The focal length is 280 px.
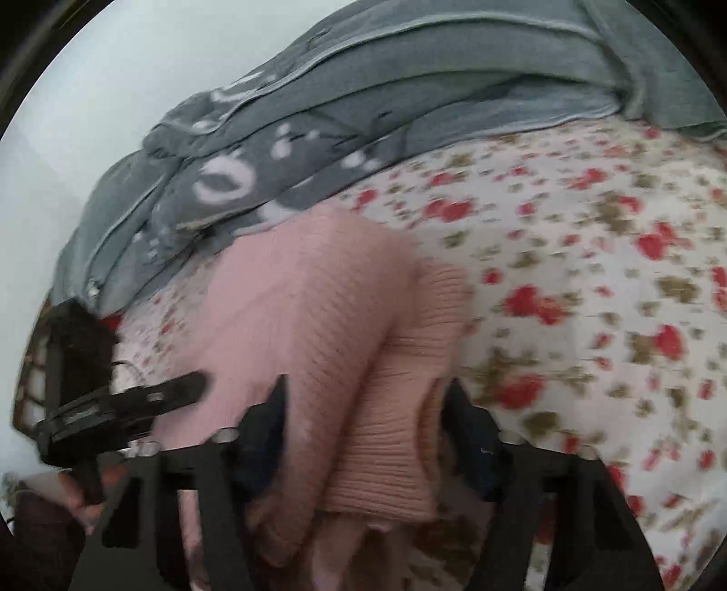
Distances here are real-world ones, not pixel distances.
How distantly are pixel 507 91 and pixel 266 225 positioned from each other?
12.16 inches

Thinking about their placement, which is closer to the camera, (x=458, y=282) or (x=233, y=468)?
(x=233, y=468)

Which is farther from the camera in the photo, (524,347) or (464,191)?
(464,191)

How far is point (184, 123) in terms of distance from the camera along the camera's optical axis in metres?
0.278

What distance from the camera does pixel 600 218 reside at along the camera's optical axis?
12.2 cm

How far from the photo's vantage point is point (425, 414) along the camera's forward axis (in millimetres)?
98

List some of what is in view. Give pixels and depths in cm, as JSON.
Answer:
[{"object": "sweater", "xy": [386, 409], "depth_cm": 10.1}]

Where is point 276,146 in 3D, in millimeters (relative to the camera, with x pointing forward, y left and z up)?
(250, 99, 174)

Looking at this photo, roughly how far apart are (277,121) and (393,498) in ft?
1.059

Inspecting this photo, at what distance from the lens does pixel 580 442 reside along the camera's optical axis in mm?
78

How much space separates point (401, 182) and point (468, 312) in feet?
0.489

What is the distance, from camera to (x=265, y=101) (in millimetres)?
225

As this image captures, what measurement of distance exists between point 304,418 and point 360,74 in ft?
0.858

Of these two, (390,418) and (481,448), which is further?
(390,418)

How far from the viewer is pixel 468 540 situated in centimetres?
7.7

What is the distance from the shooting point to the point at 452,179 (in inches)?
8.05

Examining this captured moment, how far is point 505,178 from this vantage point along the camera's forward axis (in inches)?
6.95

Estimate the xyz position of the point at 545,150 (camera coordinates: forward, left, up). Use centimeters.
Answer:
(17.0, -14.5, 13.2)
